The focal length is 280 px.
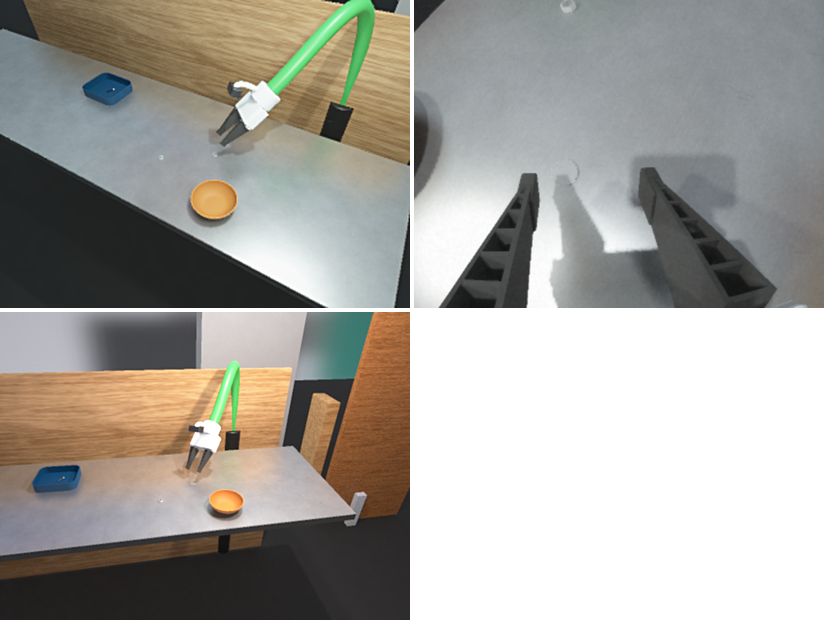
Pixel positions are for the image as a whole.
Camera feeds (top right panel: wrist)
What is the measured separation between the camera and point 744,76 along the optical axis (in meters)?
0.216

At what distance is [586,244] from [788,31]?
0.267 metres

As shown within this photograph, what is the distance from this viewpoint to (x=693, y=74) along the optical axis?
217 mm

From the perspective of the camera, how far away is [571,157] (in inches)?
7.80

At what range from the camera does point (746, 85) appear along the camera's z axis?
0.213 m

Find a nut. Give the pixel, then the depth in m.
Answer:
[567, 6], 0.239 m

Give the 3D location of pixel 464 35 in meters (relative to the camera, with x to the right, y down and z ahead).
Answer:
(-0.156, -0.126, 0.246)

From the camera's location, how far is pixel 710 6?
24.3 centimetres

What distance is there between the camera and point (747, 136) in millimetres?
199

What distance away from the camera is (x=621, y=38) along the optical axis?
23.1cm

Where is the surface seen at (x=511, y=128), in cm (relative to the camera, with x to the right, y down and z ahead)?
(-8.3, -2.0, 20.7)

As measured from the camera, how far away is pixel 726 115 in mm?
205
